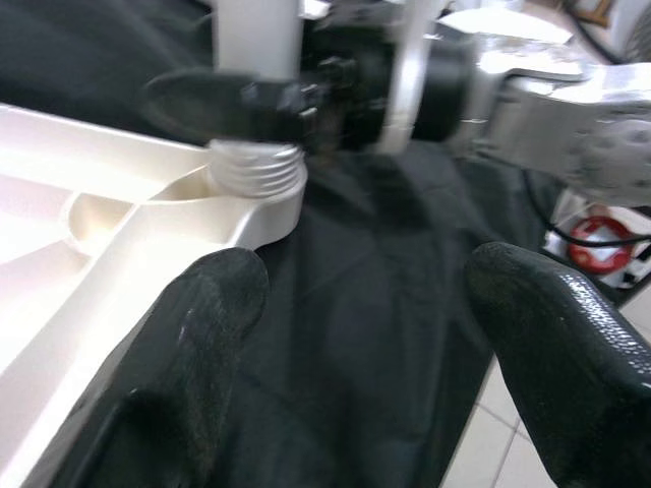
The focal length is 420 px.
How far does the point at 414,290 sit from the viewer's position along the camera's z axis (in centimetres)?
26.6

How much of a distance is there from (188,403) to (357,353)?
18.2 cm

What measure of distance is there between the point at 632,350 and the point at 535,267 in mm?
21

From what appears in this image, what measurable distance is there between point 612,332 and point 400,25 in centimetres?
14.2

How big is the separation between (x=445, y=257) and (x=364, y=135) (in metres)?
0.14

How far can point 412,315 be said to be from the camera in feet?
0.83

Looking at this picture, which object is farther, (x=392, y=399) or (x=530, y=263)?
(x=392, y=399)

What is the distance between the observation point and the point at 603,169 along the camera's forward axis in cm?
18.8

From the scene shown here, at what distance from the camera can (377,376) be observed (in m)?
0.23

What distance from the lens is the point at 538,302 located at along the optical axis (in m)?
0.07

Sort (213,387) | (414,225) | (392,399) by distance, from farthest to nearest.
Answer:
(414,225) → (392,399) → (213,387)

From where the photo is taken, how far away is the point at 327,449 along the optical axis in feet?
0.65

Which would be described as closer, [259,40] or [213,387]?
[213,387]

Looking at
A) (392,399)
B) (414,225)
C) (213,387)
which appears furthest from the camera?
(414,225)

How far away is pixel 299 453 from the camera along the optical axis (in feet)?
0.64

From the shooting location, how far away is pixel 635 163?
0.18 metres

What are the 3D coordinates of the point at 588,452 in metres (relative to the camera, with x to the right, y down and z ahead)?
(0.038, 0.031, 0.061)

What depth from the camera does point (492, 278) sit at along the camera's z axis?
0.09m

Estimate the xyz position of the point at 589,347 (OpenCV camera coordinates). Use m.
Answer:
(0.038, 0.015, 0.061)

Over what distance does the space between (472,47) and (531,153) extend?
5.7cm

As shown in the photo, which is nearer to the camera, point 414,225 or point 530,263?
point 530,263

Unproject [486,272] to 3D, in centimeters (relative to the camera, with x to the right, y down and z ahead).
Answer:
(3.5, 0.7, 9.1)
